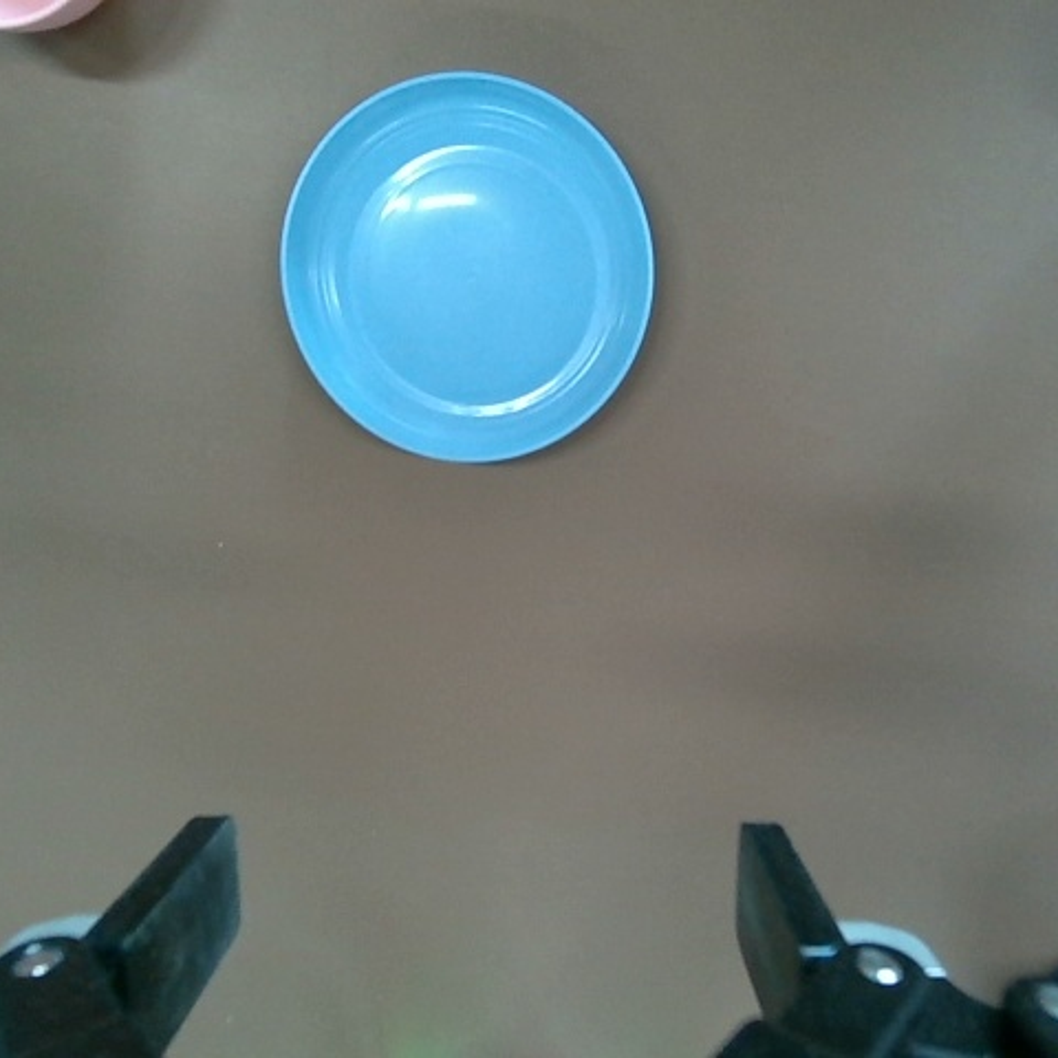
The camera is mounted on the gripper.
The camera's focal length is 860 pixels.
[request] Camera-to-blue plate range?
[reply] 469 mm
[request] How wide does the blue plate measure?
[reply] 203 mm
